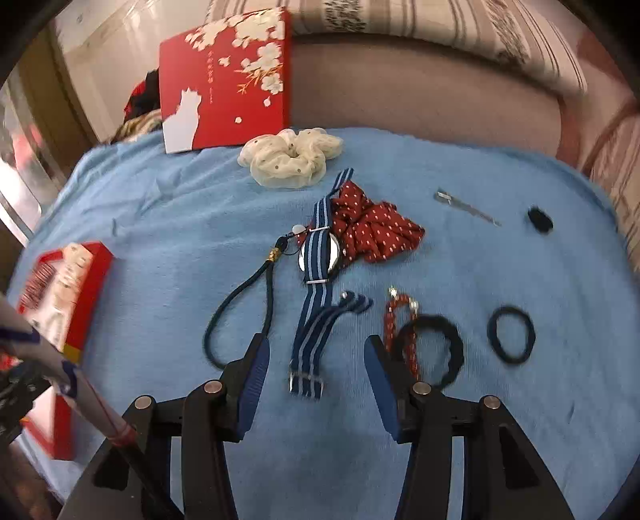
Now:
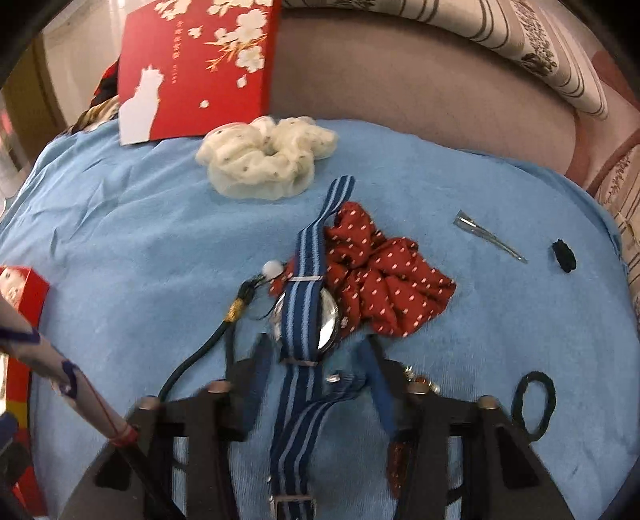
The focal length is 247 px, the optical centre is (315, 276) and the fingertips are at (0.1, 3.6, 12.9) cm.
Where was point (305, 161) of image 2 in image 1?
[319, 160]
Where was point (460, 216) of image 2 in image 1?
[438, 192]
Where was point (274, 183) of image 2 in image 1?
[298, 177]
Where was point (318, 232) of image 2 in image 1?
[326, 201]
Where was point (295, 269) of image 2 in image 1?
[313, 225]
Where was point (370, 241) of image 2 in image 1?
[361, 204]
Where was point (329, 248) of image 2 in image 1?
[335, 211]
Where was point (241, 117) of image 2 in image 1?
[269, 130]
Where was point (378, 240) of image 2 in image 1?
[367, 205]
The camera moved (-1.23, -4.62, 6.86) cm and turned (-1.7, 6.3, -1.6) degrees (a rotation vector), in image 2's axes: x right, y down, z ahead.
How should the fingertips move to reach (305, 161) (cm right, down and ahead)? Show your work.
Same point in image 1: (319, 160)
Lens distortion: too large to triangulate
Depth ≈ 18.3 cm
Right of the camera ≈ -0.9 cm
Down from the camera ≈ -9.3 cm
From the fingertips = (right, down, depth) - fingertips = (-0.9, -9.3, 18.3) - (0.1, 3.6, 12.9) = (-1.0, -12.9, 5.4) cm
Between the fingers? no
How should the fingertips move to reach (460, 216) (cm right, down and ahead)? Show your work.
Same point in image 1: (438, 192)
Lens distortion: large, but it has little effect on this depth
With the camera's turn undone = (438, 192) rotated by (1.7, -6.3, 1.6) degrees = (409, 191)
Disparity in x = 409 - 460 = -51 px
Pixels from centre = 409 - 315 = 94 px
Depth = (focal length * move right - pixels from centre * move ahead) / disparity = (247 * (-1.23) - 94 * 6.86) / (-51) = (-303.81 - 644.84) / (-51) = -948.65 / (-51) = 18.6 cm
Right of the camera ≈ 12.7 cm
Down from the camera ≈ -5.3 cm
From the fingertips = (right, down, depth) - fingertips = (12.7, -5.3, 18.6) - (0.1, 3.6, 12.9) = (12.6, -8.9, 5.7) cm
Between the fingers? no
